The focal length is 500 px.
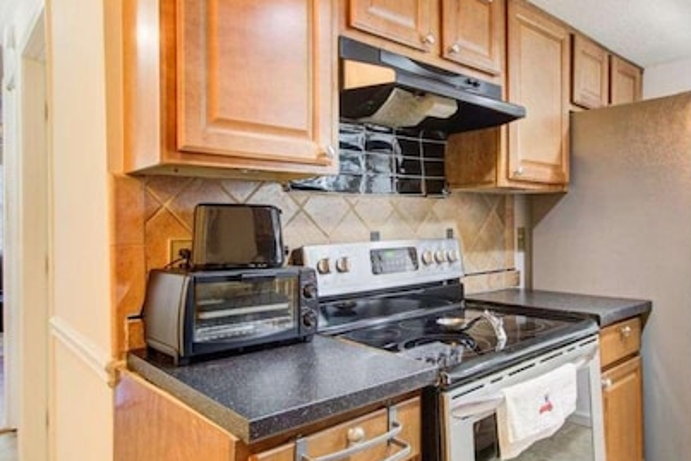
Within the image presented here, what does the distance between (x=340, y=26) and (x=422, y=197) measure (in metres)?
0.87

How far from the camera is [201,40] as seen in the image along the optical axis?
118cm

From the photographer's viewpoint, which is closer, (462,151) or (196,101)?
(196,101)

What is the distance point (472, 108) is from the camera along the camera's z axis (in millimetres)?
1749

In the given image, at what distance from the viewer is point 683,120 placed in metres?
1.82

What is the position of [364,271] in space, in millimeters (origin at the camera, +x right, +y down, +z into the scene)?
(76, 147, 1822)

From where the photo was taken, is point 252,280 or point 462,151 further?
point 462,151

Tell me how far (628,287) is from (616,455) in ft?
2.21

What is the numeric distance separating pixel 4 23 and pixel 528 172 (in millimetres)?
2917

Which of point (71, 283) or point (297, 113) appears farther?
point (71, 283)

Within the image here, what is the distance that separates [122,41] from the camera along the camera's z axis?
1.32 meters

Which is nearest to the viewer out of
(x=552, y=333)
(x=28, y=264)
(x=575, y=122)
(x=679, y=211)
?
(x=552, y=333)

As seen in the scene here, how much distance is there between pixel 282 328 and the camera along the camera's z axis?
137 cm

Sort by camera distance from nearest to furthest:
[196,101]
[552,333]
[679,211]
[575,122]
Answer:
1. [196,101]
2. [552,333]
3. [679,211]
4. [575,122]

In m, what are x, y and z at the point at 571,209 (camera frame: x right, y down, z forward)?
(1.07, -0.10, 2.26)

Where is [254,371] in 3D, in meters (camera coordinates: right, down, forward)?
(-0.20, 0.31, 1.16)

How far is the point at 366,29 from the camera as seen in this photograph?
4.93 ft

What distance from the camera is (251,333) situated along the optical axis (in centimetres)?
131

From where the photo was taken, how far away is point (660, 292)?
1924 millimetres

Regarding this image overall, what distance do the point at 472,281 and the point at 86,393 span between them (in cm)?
156

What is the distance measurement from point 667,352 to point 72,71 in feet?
7.76

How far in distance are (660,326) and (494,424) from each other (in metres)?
1.12

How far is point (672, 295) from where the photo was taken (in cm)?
189
